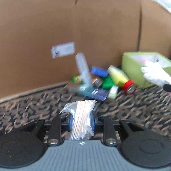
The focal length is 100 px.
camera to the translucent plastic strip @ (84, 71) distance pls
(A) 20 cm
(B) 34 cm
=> B
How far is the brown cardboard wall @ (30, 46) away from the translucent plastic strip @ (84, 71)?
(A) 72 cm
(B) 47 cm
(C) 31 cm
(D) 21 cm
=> D
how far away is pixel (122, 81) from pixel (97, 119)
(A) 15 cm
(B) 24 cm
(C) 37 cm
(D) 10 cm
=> B
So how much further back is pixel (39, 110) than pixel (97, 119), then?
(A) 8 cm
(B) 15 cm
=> B
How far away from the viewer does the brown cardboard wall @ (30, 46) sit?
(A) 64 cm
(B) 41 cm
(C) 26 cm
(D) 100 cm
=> C
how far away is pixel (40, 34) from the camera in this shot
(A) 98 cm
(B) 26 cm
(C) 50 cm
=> B
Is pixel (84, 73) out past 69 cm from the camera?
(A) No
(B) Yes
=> A
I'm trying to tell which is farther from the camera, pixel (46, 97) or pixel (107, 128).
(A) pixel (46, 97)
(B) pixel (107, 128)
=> A
